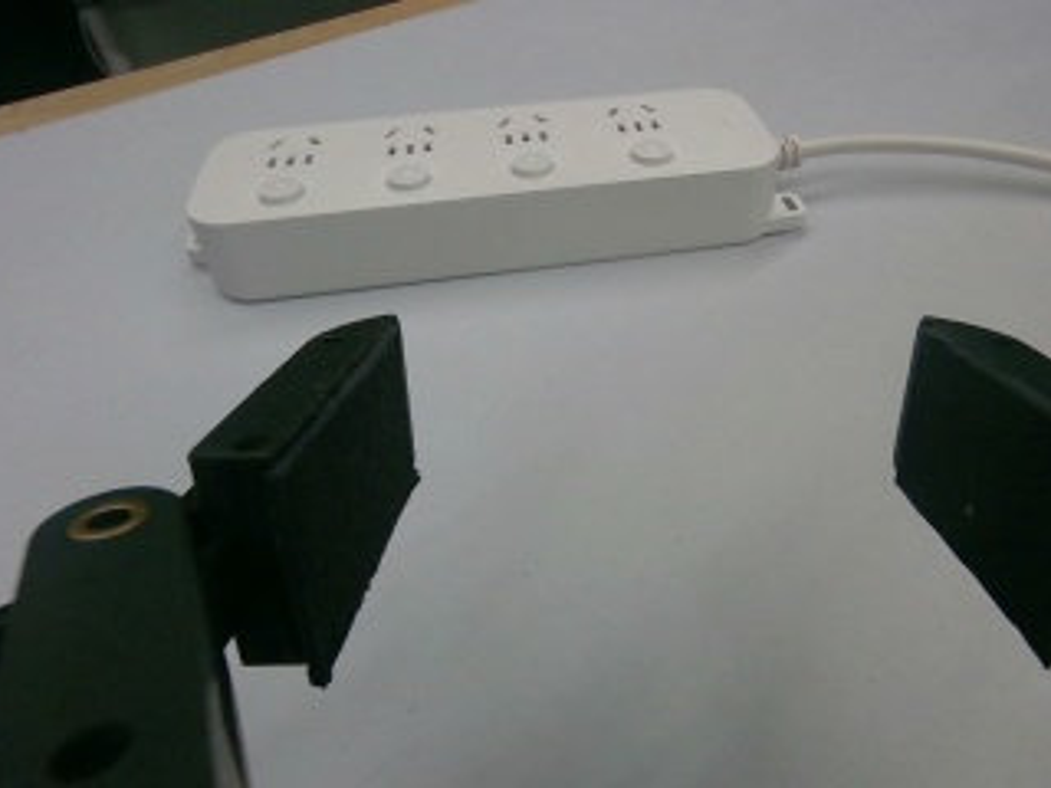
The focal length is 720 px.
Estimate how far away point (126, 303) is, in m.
0.25
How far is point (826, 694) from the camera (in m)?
0.15
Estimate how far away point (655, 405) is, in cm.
20.9
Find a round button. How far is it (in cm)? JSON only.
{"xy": [284, 188], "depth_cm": 23.4}
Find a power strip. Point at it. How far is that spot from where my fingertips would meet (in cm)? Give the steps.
Where the fingertips would meet: pixel (668, 407), depth ~ 11.2 cm
Power strip: pixel (366, 205), depth ~ 23.2 cm
Forward = object depth - fingertip depth = 23.2 - 11.2 = 12.0 cm
Right of the fingertips ~ -8.7 cm
Down from the fingertips ~ -6.4 cm
Total distance = sqrt(forward**2 + right**2 + down**2) = sqrt(12.0**2 + (-8.7)**2 + (-6.4)**2) = 16.1 cm
